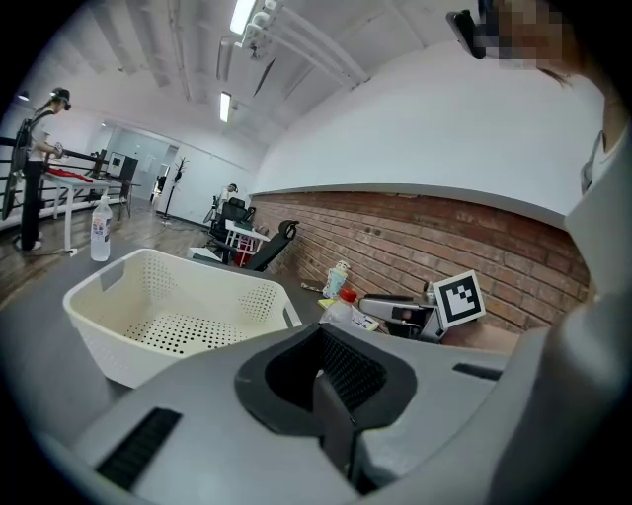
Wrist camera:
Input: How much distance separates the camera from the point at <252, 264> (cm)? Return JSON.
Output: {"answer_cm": 119.7}
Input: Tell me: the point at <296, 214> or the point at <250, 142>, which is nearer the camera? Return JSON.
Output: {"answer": "point at <296, 214>"}
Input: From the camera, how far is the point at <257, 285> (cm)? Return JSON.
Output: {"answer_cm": 37.3}
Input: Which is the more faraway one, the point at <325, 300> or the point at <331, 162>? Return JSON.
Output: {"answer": "point at <331, 162>"}
